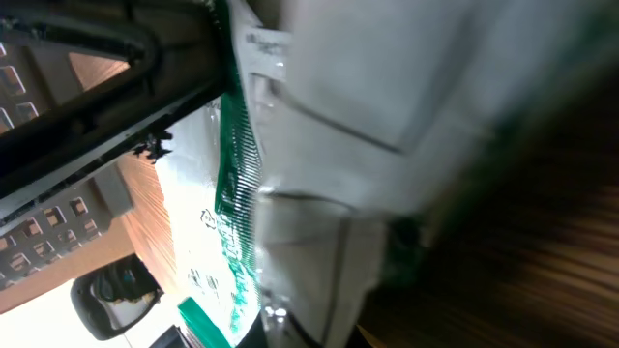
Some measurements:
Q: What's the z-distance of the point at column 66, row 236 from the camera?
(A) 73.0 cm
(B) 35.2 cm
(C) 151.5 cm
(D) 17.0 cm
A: B
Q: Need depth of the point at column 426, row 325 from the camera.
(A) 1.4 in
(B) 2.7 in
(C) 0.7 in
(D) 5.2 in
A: B
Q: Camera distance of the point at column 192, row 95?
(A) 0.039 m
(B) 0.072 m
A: B
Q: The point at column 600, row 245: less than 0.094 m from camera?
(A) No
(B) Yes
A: B
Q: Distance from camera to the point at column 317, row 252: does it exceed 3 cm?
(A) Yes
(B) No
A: A
